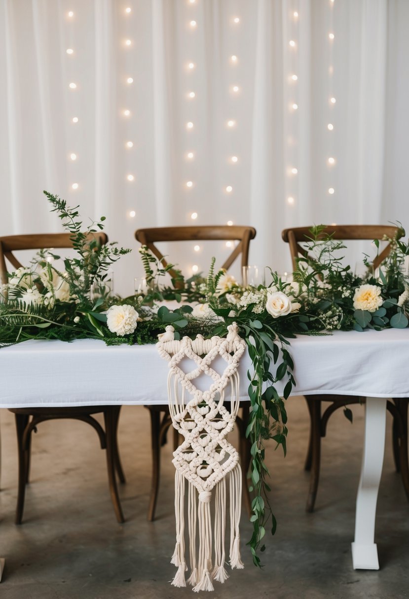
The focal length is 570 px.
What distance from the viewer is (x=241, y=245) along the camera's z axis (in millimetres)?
2674

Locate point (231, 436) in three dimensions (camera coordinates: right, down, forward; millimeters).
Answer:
(145, 730, 3035)

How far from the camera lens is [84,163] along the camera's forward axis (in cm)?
372

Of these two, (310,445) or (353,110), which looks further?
(353,110)

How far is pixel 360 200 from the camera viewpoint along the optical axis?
3.90m

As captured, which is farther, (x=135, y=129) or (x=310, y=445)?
(x=135, y=129)

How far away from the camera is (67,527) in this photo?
210 cm

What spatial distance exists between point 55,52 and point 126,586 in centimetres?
319

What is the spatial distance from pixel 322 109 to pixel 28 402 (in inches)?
121

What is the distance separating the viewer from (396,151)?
3.97m

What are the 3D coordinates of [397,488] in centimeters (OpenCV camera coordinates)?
(80, 78, 234)

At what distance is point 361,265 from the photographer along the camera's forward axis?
1.85 m

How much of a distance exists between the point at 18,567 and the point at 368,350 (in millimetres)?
1317

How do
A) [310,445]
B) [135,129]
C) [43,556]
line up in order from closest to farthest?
1. [43,556]
2. [310,445]
3. [135,129]

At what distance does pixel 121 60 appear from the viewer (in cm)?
362

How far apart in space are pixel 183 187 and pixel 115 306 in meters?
2.35

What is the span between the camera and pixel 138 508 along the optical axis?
2.23m

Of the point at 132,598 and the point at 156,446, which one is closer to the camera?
the point at 132,598

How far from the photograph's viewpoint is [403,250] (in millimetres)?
1704

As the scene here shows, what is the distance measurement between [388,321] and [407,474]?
828 millimetres

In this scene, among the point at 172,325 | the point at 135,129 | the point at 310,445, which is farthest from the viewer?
the point at 135,129

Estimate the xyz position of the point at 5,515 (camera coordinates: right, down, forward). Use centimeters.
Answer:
(-77, 83, 219)

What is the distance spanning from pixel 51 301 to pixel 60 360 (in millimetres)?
250
